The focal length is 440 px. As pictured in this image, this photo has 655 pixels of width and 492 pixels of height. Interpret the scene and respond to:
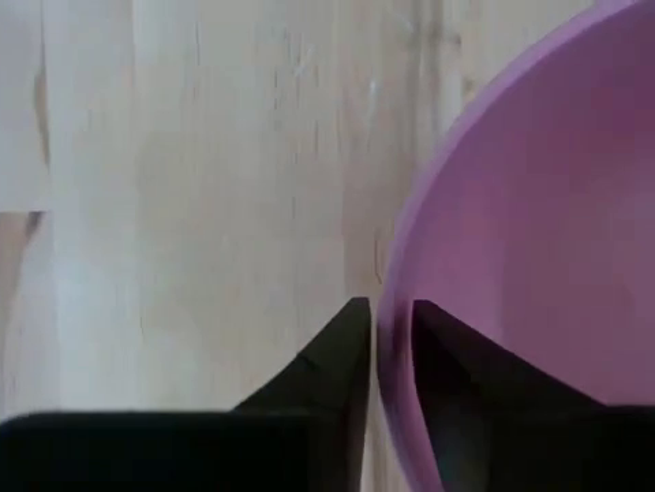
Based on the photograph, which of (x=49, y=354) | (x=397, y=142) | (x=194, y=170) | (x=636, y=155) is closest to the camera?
(x=636, y=155)

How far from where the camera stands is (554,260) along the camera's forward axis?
0.127 m

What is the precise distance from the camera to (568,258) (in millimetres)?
127

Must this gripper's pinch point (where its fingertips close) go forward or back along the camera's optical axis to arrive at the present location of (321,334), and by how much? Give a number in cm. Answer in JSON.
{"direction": "back", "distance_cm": 2.5}

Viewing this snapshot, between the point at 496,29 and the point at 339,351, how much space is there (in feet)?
0.444

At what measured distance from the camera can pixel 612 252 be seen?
127 millimetres

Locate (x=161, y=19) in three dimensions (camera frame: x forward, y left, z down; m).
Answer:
(0.185, 0.068, -0.093)

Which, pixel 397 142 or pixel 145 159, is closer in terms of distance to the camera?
pixel 397 142

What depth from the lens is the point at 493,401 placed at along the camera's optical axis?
2.40 inches

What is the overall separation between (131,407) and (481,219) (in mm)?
167

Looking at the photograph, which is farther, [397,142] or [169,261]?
[169,261]

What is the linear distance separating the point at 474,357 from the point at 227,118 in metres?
0.142

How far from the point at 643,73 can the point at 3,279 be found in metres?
0.258

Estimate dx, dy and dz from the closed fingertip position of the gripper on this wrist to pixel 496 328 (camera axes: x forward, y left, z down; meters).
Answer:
(0.020, -0.034, 0.006)

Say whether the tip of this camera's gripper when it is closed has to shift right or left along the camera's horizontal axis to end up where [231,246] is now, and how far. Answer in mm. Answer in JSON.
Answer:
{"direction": "left", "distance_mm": 54}

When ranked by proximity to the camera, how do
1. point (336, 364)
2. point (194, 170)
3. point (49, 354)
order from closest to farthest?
point (336, 364)
point (194, 170)
point (49, 354)

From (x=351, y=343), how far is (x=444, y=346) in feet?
0.055

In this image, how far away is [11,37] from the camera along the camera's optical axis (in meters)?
0.203

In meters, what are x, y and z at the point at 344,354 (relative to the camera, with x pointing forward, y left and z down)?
(0.075, -0.003, 0.018)

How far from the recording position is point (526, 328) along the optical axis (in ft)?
0.426

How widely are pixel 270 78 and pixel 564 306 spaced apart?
0.132m

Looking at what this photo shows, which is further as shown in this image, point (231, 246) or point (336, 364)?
point (231, 246)

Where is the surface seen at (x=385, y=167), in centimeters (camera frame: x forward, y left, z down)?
(16.5, -2.2, -2.9)

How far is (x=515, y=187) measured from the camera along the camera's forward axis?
120 mm

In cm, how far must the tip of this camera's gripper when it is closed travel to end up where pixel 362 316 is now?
1.8

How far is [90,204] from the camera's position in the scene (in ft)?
0.645

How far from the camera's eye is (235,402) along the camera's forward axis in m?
0.184
